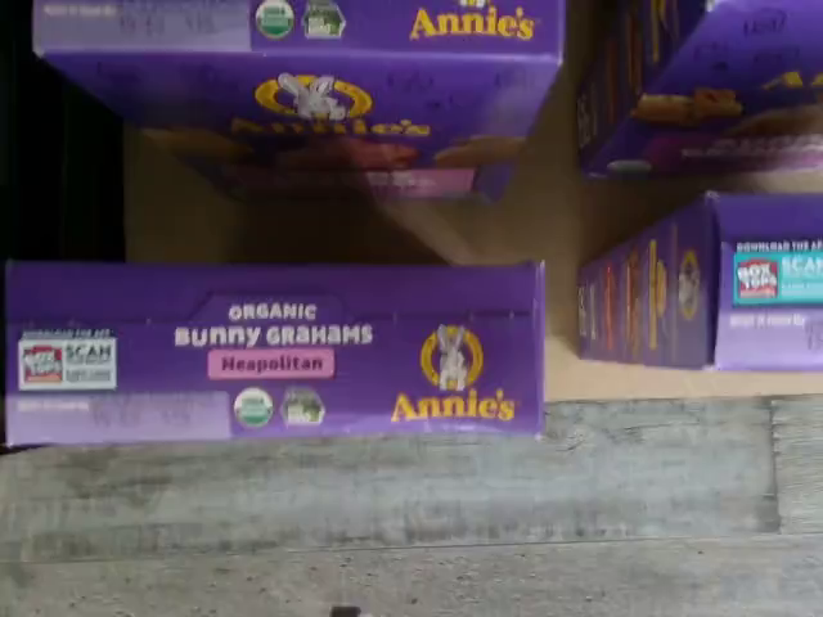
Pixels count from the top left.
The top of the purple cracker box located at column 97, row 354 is 0.28 m above the floor.
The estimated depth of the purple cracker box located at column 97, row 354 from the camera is 0.20 m.
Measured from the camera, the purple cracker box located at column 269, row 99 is 0.23 m away.
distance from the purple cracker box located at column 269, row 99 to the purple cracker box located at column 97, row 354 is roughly 0.09 m
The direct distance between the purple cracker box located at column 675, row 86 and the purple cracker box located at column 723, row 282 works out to 0.10 m.
